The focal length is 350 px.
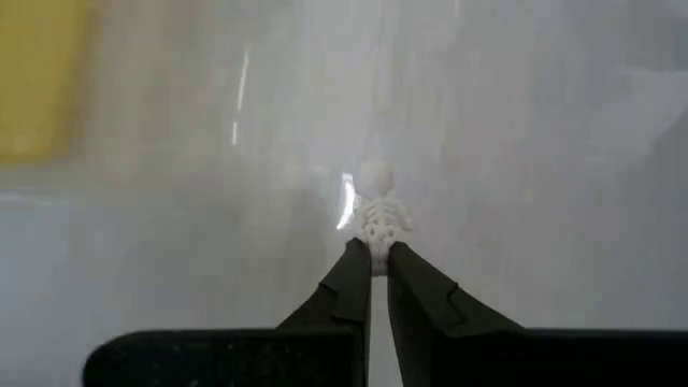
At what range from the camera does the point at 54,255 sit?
13.9cm

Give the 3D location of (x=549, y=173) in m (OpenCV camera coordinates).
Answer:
(0.112, -0.013, 0.191)

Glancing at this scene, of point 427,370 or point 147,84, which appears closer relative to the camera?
point 427,370

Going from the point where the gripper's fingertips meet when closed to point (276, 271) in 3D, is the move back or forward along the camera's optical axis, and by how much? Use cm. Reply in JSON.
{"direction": "forward", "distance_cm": 4.8}

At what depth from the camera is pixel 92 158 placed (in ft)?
0.47

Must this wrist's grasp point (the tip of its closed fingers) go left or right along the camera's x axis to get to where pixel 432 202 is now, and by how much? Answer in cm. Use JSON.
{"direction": "right", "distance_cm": 3.3}

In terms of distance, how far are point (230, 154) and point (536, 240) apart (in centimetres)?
16.4

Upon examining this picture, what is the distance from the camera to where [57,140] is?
13.7 cm

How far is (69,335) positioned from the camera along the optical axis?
0.14m

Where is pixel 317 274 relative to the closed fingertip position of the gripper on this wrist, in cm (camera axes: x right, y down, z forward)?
(-2.4, 1.7, 5.2)

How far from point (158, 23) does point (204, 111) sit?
0.04m

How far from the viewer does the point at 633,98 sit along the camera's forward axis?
0.21 metres

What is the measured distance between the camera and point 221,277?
15.3 centimetres

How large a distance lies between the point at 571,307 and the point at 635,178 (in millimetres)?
87

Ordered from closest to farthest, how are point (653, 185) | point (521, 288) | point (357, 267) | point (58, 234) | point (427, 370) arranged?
point (427, 370) → point (357, 267) → point (58, 234) → point (521, 288) → point (653, 185)

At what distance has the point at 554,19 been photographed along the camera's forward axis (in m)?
0.20

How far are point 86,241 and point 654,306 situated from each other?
0.977ft

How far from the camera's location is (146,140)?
149 mm

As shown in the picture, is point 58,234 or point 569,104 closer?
point 58,234

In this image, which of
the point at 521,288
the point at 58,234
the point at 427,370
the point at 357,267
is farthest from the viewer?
the point at 521,288

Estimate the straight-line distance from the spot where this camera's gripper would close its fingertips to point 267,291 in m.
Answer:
0.07

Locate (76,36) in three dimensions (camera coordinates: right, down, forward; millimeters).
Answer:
(-109, -65, 139)

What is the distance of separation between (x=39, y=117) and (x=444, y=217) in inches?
7.04

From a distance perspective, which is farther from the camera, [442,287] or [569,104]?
[569,104]

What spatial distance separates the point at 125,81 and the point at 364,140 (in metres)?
0.11

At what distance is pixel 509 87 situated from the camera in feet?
0.62

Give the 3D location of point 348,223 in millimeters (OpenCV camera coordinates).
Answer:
(1, 12, 166)
